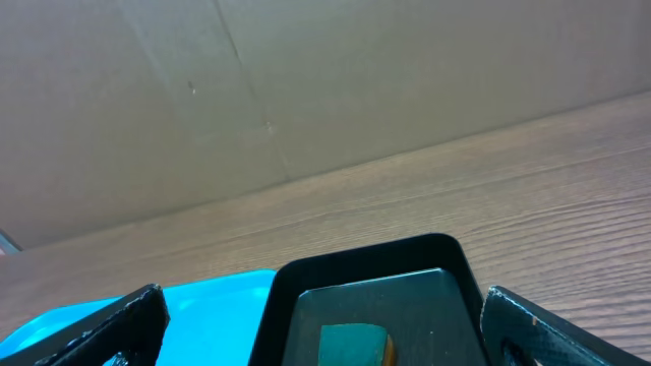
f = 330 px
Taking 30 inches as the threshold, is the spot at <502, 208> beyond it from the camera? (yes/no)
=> No.
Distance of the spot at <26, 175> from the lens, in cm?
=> 71.1 centimeters.
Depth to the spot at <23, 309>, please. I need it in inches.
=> 21.4 inches.
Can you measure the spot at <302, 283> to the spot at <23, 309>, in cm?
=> 51.9 centimeters.
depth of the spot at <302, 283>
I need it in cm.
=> 35.8 centimeters.
